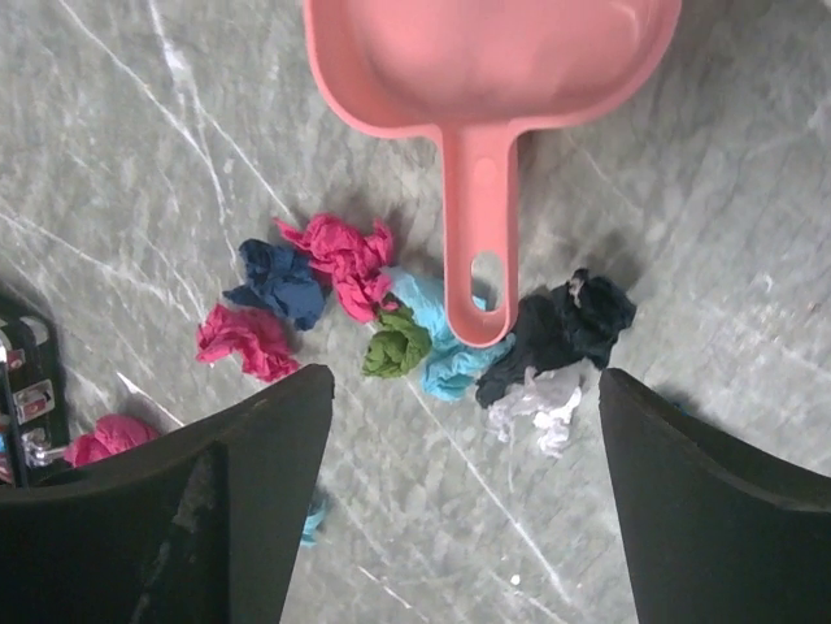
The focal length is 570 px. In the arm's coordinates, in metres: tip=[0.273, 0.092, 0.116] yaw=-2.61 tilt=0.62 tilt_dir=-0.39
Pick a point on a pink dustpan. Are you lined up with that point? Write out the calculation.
Pink dustpan: pixel (464, 72)
Spot straight below the gripper: (574, 264)
Error right in the image: about -0.049 m
Error up in the image: about 0.076 m
Image right, in the arm's axes = (cos(yaw), sin(yaw)) = (cos(-2.61), sin(-2.61)) = (-0.862, -0.507)
Image up, in the arm's axes = (-sin(yaw), cos(yaw)) = (0.507, -0.862)
Move = error right * image right + error up * image up = -0.049 * (-0.862, -0.507) + 0.076 * (0.507, -0.862) = (0.081, -0.041) m
Target = tip + move = (0.273, 0.092) + (0.081, -0.041) = (0.354, 0.051) m
Length of the move = sqrt(0.081^2 + (-0.041)^2) = 0.091 m
Lined up (within 0.02 m)? 0.091 >= 0.02, so no
